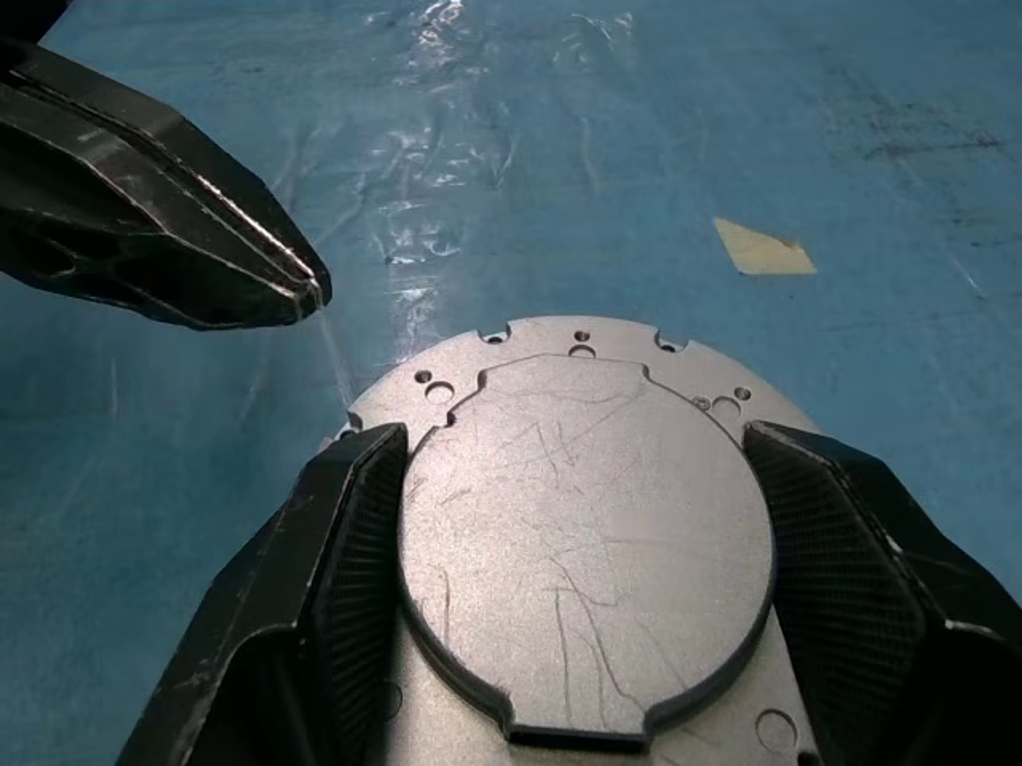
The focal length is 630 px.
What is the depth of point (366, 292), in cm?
18.5
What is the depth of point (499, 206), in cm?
21.1
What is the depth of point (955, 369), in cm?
16.6
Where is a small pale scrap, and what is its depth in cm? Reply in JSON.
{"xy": [757, 254], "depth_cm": 19.6}
